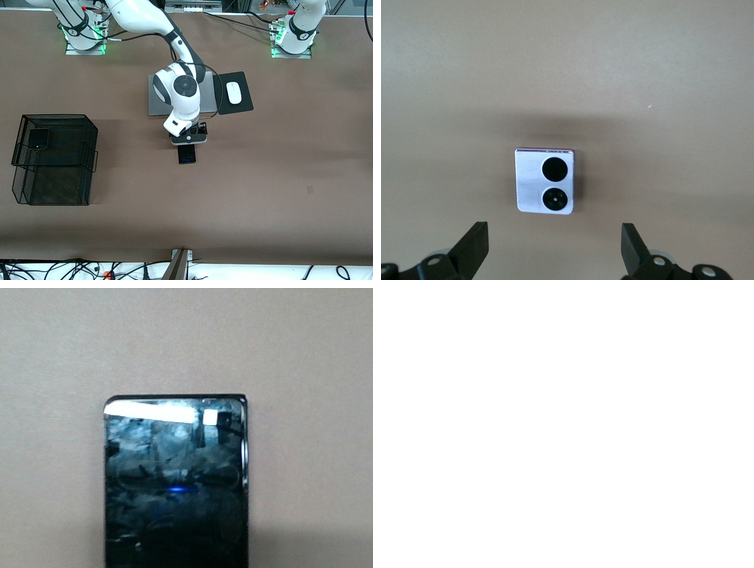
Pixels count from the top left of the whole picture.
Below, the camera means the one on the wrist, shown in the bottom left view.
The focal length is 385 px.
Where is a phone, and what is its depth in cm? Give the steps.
Location: (174, 551)
Opposite edges: (104, 547), (247, 546)
Size in pixels = sqrt((247 - 104)^2 + (547 - 546)^2) = 143 px
Physical size ≈ 7.2 cm
Distance = focal length * physical size / size in pixels = 385 * 7.2 / 143 = 19.4 cm
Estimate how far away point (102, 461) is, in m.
0.204
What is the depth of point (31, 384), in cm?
20.4
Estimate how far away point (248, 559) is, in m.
0.193
